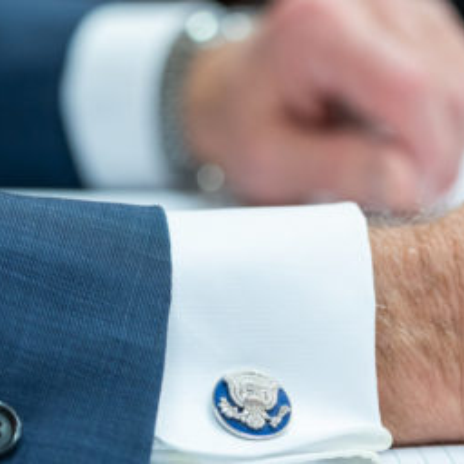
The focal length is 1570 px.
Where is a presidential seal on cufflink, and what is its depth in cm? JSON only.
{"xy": [251, 405], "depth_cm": 37.7}
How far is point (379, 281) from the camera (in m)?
0.400
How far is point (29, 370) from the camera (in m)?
0.360
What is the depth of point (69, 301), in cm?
37.0
